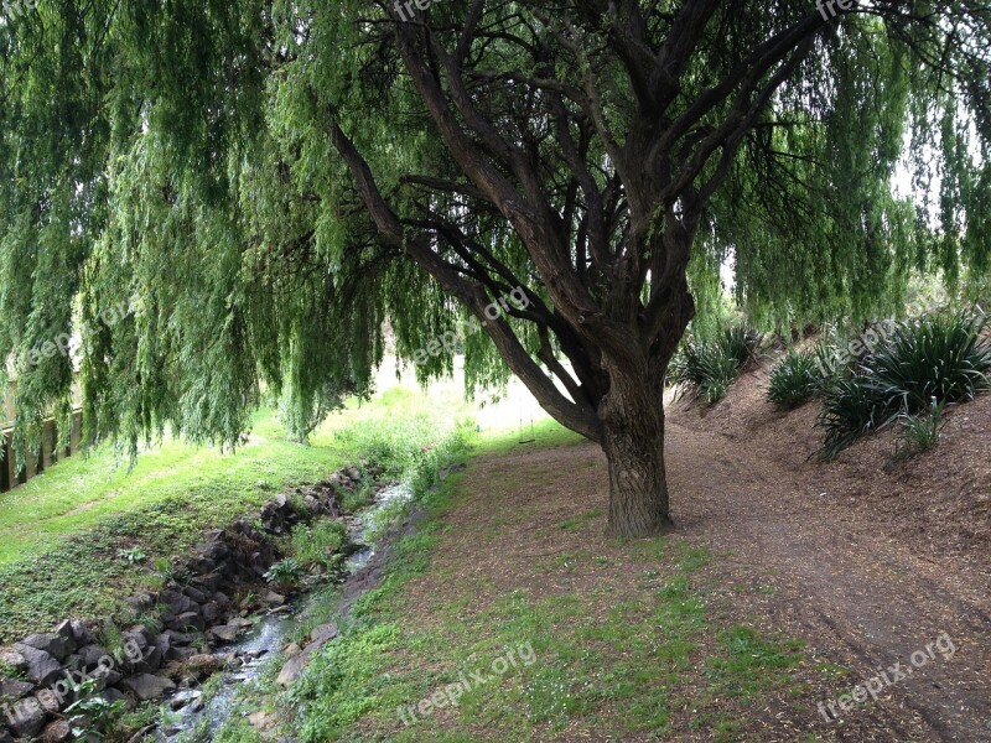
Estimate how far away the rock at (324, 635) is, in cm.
655.5
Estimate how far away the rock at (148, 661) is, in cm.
722.7
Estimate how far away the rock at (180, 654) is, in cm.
759.4
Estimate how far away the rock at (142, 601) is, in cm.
790.6
